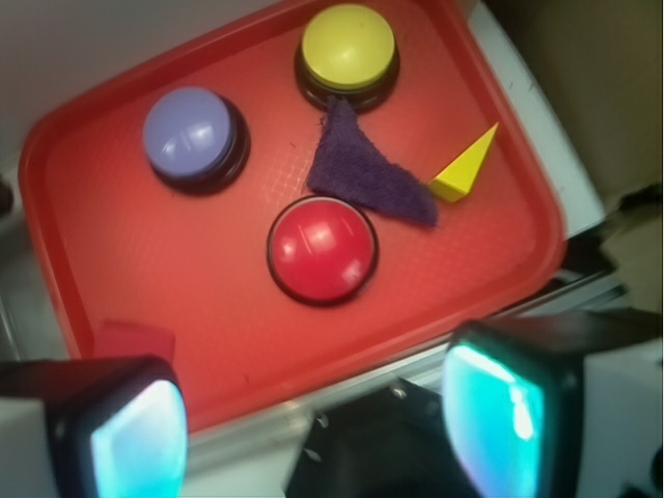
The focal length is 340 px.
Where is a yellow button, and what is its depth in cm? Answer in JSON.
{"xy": [347, 47], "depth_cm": 25.5}
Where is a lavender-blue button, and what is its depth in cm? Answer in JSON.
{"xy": [190, 132], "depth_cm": 26.0}
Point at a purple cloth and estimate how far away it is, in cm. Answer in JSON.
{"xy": [362, 171], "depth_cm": 26.6}
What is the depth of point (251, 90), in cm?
29.1
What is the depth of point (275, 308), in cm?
27.4
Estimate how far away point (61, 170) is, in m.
0.29
